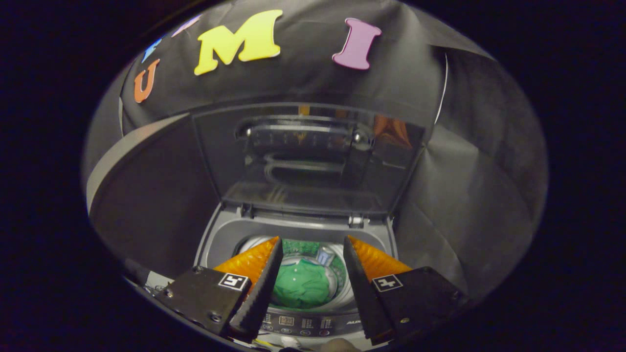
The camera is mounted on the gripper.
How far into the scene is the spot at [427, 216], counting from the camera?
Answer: approx. 19.4 inches
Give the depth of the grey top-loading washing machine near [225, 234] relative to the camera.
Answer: approx. 10.8 inches
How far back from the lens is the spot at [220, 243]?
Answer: approx. 10.2 inches
